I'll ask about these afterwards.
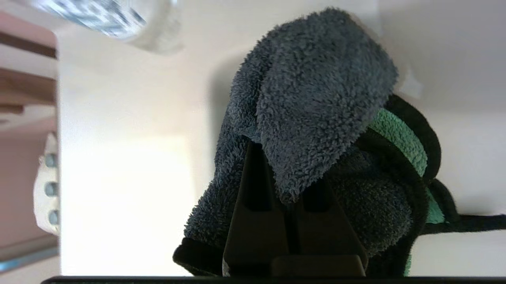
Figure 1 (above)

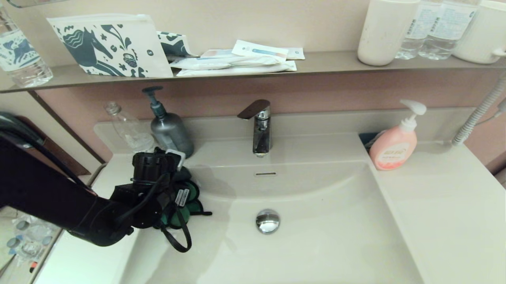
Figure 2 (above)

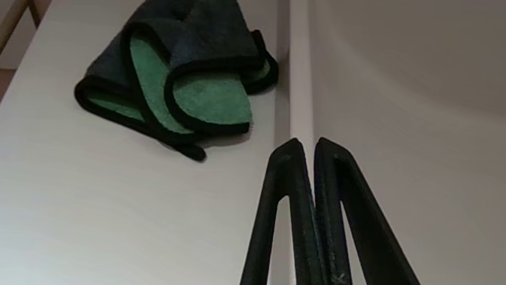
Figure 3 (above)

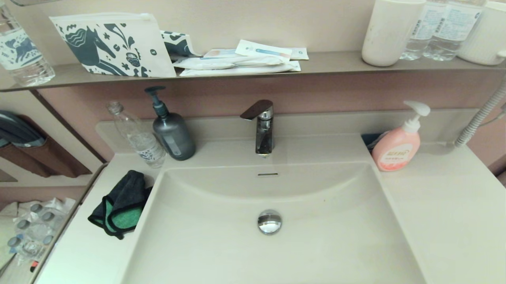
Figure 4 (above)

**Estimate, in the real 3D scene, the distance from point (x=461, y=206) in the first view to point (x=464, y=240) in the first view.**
2.0 cm

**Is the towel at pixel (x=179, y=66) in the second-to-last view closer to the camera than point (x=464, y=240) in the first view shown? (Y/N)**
N

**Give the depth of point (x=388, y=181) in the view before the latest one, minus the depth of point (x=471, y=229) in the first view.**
26.4 cm

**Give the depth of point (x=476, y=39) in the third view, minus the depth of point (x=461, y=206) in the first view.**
31.3 cm

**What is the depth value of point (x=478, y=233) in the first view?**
15.2 cm

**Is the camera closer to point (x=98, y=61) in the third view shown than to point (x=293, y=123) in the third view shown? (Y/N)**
N

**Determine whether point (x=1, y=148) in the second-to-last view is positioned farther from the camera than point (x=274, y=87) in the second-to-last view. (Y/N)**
N

